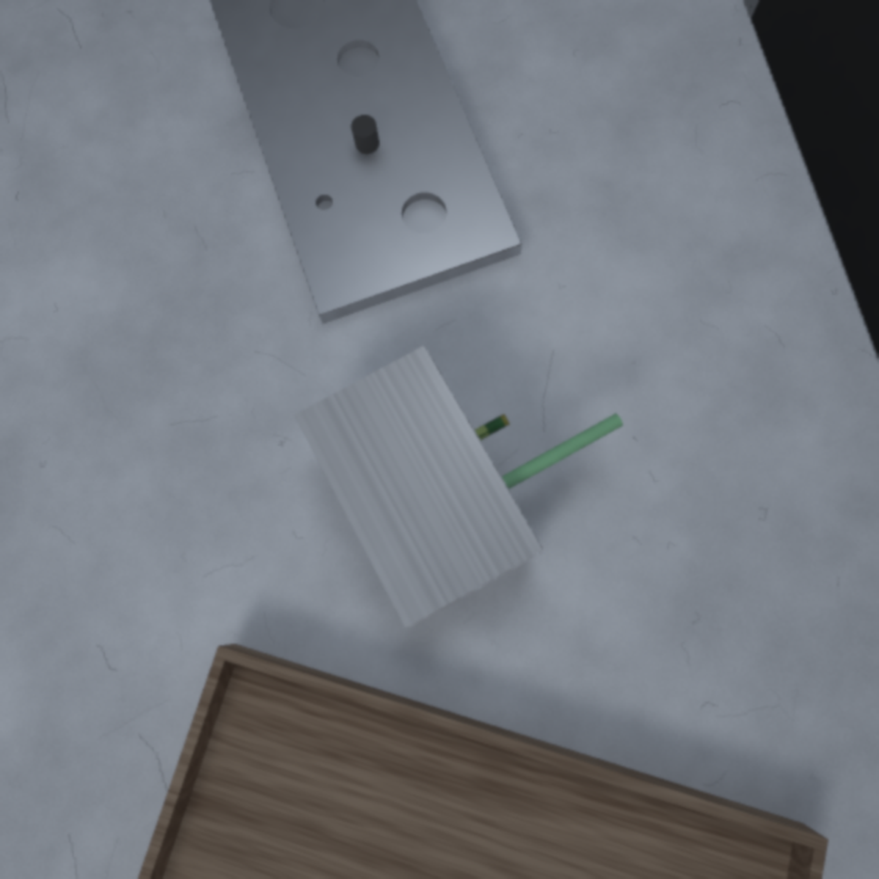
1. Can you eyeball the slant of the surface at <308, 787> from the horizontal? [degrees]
0
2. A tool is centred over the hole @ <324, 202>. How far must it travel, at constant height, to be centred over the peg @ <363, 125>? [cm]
3.5
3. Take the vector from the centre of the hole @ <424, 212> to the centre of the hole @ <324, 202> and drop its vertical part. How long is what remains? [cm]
4.5
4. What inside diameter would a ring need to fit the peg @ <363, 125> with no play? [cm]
1.1
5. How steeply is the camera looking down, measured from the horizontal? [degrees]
77
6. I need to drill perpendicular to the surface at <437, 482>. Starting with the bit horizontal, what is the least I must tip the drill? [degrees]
90
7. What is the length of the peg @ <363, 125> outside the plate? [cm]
1.2
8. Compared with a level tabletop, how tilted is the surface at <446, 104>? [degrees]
0
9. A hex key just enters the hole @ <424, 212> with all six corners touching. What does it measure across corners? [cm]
2.0
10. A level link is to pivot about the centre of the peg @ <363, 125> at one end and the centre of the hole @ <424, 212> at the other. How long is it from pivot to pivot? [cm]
4.4
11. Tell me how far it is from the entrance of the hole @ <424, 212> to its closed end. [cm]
0.6
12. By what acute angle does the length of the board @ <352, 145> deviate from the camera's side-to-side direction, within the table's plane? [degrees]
70
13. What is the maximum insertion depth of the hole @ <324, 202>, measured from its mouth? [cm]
0.5
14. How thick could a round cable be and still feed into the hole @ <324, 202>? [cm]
0.8
